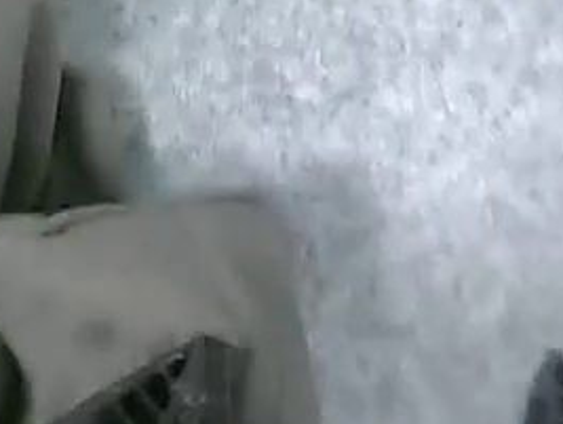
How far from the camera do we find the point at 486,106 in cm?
18.1

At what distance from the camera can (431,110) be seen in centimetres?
18.0

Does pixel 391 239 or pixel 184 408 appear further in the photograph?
pixel 391 239

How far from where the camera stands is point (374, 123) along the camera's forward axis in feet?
0.584

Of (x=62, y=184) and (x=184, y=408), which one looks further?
(x=62, y=184)

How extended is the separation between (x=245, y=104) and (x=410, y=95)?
0.103ft

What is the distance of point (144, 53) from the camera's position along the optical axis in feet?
0.554

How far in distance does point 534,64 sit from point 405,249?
4.3 cm

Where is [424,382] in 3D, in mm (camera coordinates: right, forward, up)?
(28, 187, -34)

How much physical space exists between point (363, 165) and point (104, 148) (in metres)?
0.048

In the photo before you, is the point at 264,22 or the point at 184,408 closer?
the point at 184,408

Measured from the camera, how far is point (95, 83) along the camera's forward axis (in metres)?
0.168

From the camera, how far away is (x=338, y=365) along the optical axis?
0.183 meters

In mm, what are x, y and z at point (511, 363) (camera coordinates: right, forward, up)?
(46, 190, -30)

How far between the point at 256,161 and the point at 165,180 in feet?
0.056

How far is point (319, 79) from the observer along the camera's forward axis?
6.89 inches

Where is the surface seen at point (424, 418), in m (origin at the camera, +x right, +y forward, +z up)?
(0.028, 0.188, -0.041)

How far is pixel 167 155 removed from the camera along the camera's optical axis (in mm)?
172

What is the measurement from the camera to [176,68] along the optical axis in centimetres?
17.0

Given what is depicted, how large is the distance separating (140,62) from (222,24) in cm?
1.6

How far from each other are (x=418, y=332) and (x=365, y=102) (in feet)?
0.151
